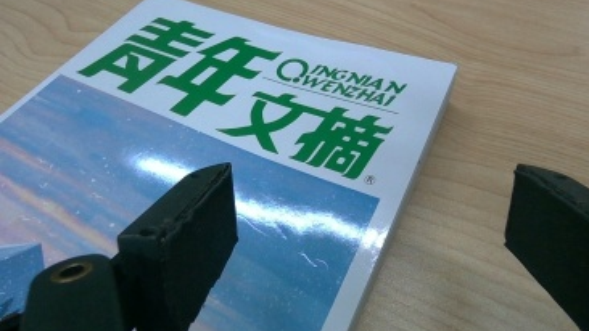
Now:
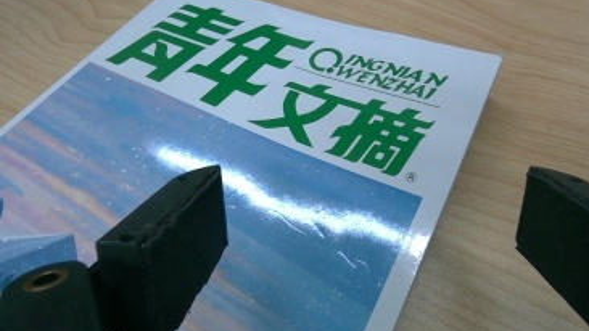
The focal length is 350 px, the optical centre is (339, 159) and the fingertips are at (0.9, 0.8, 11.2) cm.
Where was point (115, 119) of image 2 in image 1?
[86, 130]
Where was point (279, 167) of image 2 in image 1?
[245, 174]
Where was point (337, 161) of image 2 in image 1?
[300, 166]
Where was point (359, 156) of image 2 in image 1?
[322, 161]
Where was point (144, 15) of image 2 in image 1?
[116, 28]
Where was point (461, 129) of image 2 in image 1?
[417, 134]
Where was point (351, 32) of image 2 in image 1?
[317, 44]
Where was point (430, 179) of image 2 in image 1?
[387, 181]
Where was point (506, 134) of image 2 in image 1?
[464, 137]
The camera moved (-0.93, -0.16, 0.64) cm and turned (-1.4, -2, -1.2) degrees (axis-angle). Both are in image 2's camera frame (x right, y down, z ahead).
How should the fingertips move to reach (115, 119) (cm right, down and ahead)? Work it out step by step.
In image 1: (86, 130)
Lens distortion: small
Without the rotation = (86, 130) rotated by (1.4, 2, 1.2) degrees = (104, 117)
Parallax in x = 104 - 115 = -11 px
Pixels from centre = 104 - 339 = -235 px
Depth = (focal length * move right - pixels from centre * move ahead) / parallax = (350 * (-0.93) - (-235) * 0.64) / (-11) = (-325.5 - (-150.4)) / (-11) = -175.1 / (-11) = 15.9 cm
Right of the camera = (x - centre x) * depth / focal length = (115 - 339) * 15.9 / 350 = -10.2 cm
Down from the camera = (y - centre y) * depth / focal length = (119 - 159) * 15.9 / 350 = -1.8 cm
From the fingertips = (right, down, depth) - fingertips = (-10.2, -1.8, 15.9) - (0.9, 0.8, 11.2) = (-11.1, -2.6, 4.7) cm
If I closed now, would that point be between the fingertips? no
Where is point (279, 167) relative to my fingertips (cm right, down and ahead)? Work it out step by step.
In image 1: (245, 174)
Lens distortion: small
Without the rotation = (245, 174) rotated by (1.4, 2, 1.2) degrees = (258, 164)
Parallax in x = 258 - 279 = -21 px
Pixels from centre = 258 - 339 = -81 px
Depth = (focal length * move right - pixels from centre * move ahead) / parallax = (350 * (-0.93) - (-81) * 0.64) / (-21) = (-325.5 - (-51.84)) / (-21) = -273.66 / (-21) = 13.0 cm
Right of the camera = (x - centre x) * depth / focal length = (279 - 339) * 13.0 / 350 = -2.2 cm
Down from the camera = (y - centre y) * depth / focal length = (167 - 159) * 13.0 / 350 = 0.3 cm
From the fingertips = (right, down, depth) - fingertips = (-2.2, 0.3, 13.0) - (0.9, 0.8, 11.2) = (-3.1, -0.5, 1.8) cm
If I closed now, would that point be between the fingertips? no
